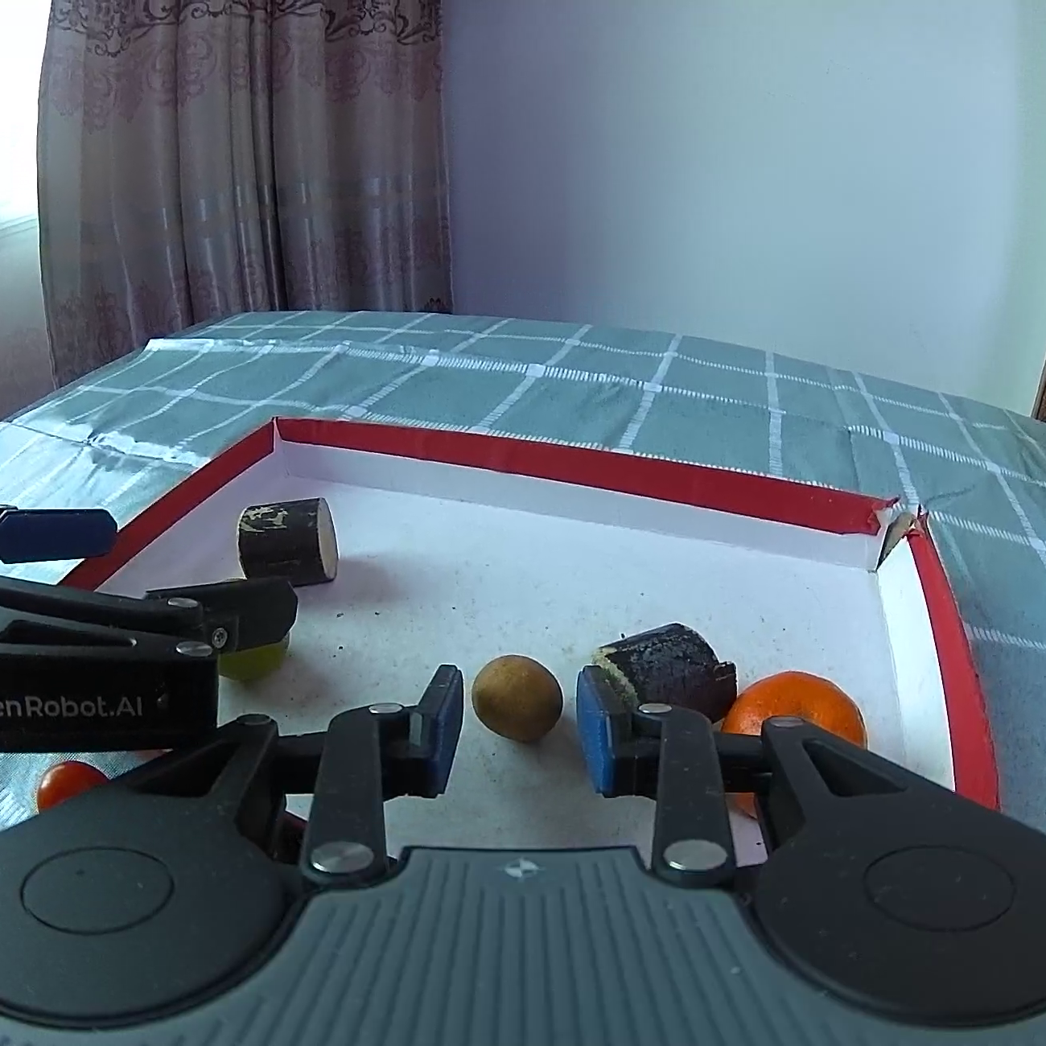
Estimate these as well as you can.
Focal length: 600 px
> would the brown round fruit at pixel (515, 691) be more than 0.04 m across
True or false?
False.
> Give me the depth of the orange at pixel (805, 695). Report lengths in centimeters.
Somewhere near 14.8 cm.
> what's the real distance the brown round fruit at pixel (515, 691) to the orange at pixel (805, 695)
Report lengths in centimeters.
roughly 8.2 cm
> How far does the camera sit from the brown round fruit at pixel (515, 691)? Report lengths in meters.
Somewhere near 0.167 m.
